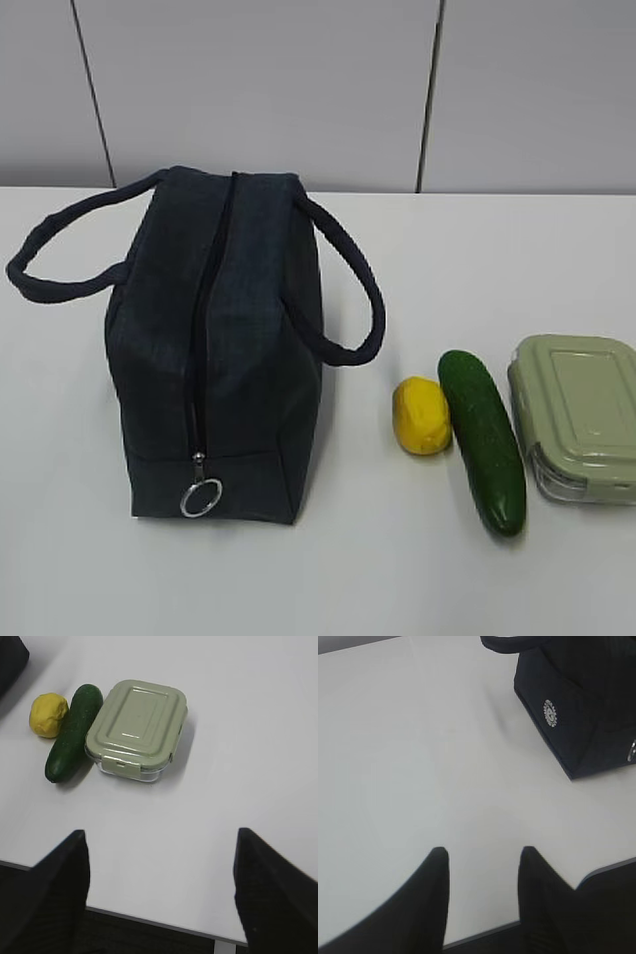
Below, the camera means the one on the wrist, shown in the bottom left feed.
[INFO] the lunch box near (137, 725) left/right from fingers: 0.022m to the left
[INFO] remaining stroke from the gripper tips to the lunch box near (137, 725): 0.282m
